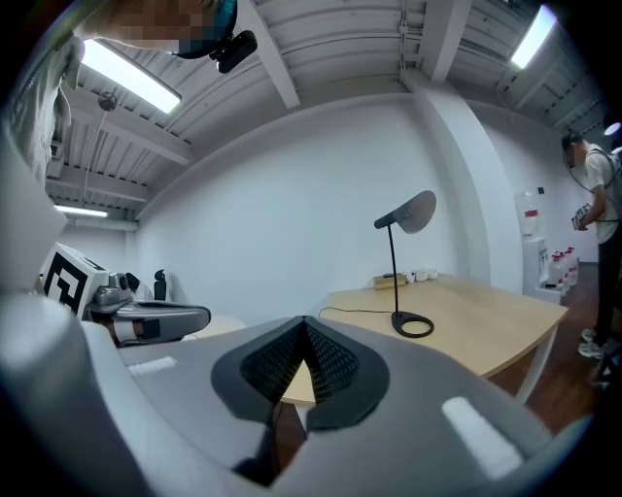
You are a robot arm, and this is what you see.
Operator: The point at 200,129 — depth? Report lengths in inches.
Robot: About 50.7 inches
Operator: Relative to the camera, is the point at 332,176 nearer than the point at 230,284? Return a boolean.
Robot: True
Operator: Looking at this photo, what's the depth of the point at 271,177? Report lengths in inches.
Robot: About 51.7 inches
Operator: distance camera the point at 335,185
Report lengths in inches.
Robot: About 46.2 inches
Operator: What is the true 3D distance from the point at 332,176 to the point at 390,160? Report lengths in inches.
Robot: About 20.6 inches
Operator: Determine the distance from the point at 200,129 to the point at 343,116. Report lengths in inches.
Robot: About 68.1 inches
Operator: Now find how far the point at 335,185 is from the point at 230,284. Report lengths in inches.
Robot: About 57.3 inches
